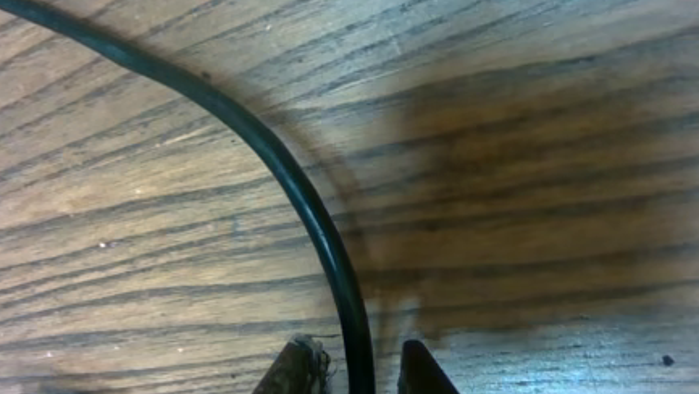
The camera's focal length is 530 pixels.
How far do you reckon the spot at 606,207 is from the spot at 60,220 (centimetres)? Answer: approx. 12.4cm
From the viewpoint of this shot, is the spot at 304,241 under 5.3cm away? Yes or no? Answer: no
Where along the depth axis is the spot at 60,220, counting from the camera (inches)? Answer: approx. 5.2in
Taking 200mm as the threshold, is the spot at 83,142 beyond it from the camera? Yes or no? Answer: no
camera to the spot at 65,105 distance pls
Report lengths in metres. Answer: approx. 0.123m
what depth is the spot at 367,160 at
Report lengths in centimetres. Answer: approx. 10.4cm
